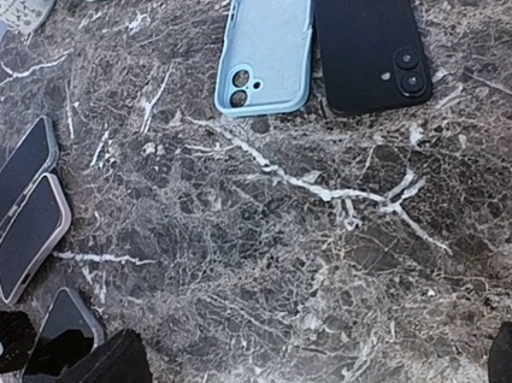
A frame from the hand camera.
From the camera's view, does the slim black phone at pixel (34,157) add to the count of things on the gripper's left side?
yes
Which direction in the picture, left or right, would the slim black phone at pixel (34,157) travel if it were pushed directly toward the gripper?
right
